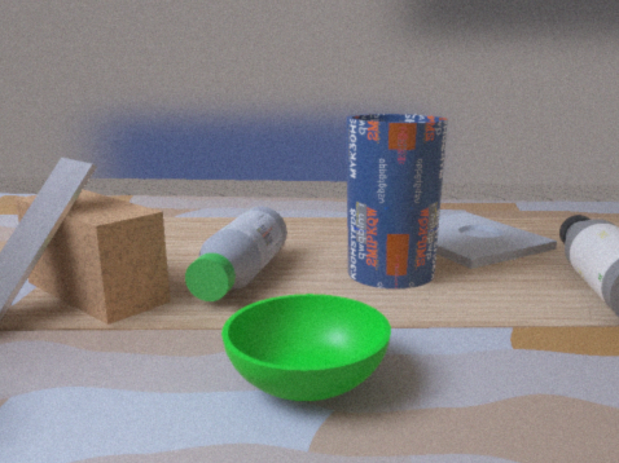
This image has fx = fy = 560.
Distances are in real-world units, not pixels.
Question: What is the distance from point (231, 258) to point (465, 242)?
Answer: 22 centimeters

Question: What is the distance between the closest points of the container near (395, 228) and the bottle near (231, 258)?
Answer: 6 centimeters

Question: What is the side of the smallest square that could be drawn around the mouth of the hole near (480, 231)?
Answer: 4 centimeters

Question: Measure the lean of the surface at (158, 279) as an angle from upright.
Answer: 0 degrees

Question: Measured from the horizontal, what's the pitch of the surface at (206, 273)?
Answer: 90 degrees

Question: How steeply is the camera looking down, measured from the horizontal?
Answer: 16 degrees

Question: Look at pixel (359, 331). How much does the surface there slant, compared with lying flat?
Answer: 60 degrees

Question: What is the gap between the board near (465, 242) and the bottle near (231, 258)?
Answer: 12 centimeters

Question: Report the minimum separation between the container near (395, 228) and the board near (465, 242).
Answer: 3 centimeters

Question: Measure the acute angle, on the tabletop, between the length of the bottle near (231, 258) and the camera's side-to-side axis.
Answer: 76 degrees

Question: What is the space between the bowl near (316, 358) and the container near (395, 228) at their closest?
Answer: 9 centimeters

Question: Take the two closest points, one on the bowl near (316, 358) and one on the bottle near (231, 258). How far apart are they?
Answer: 5 centimeters

